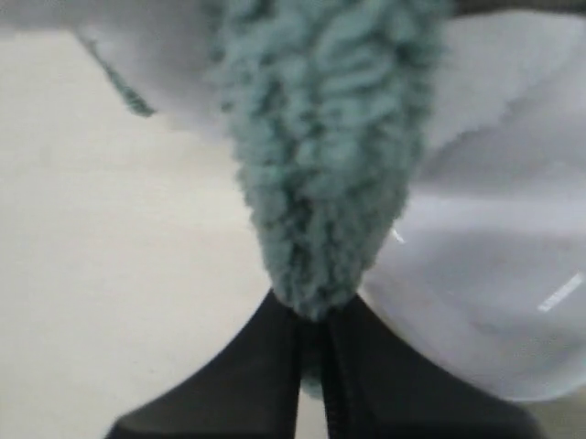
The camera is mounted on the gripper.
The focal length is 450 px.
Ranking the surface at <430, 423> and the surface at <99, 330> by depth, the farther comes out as the surface at <99, 330>.
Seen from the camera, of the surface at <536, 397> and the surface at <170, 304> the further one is the surface at <170, 304>.
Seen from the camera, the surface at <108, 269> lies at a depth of 26 centimetres.
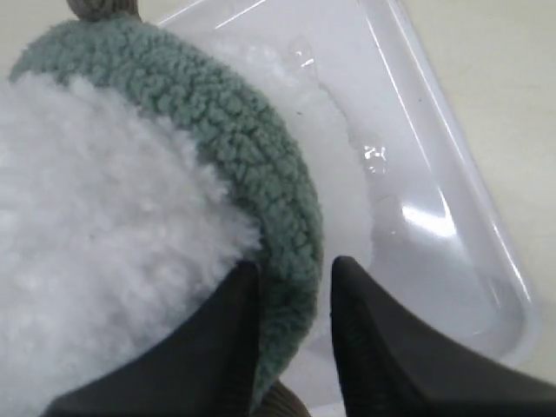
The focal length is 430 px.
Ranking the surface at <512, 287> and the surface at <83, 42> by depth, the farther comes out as the surface at <512, 287>.
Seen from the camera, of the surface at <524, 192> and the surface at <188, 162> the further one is the surface at <524, 192>.
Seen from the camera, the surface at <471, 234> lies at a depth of 23 centimetres.
